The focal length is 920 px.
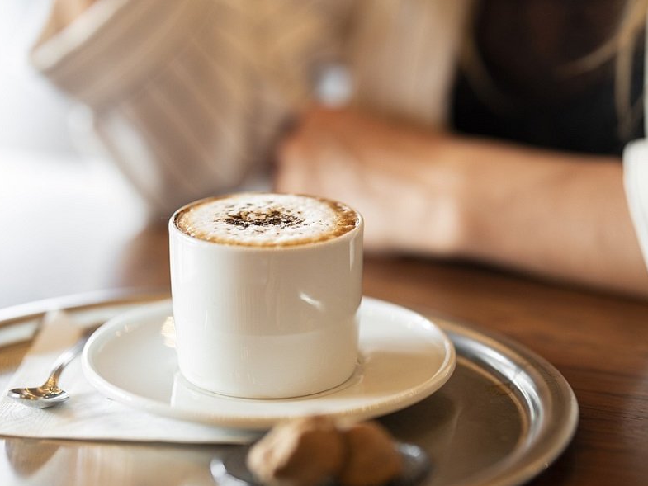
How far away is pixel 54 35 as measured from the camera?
925 millimetres

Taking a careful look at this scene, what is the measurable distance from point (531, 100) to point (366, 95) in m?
0.21

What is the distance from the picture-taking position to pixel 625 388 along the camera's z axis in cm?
56

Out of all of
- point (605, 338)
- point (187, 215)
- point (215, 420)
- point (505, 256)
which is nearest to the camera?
point (215, 420)

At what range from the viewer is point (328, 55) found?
3.98 ft

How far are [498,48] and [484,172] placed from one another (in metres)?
0.25

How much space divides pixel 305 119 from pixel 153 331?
0.48 meters

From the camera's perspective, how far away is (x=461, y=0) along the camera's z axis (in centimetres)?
106

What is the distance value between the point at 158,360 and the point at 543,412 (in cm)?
22

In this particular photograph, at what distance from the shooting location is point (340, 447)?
0.39m

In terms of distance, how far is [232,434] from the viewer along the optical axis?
45cm

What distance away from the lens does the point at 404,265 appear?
0.85 m

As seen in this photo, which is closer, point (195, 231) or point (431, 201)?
point (195, 231)

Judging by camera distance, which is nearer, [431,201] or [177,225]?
[177,225]

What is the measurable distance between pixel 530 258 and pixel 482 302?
0.31ft

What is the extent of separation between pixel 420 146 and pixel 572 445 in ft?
1.68

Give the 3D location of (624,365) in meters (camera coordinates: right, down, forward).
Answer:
(0.19, 0.08, 0.60)

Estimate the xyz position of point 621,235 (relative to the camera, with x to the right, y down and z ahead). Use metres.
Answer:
(0.25, -0.01, 0.77)

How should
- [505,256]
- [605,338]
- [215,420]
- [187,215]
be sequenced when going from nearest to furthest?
[215,420], [187,215], [605,338], [505,256]

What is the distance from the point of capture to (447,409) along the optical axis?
1.63 feet

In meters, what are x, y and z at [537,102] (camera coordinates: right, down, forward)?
(0.24, -0.16, 1.05)

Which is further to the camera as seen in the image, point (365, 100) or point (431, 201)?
point (365, 100)

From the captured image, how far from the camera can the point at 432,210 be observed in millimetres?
873
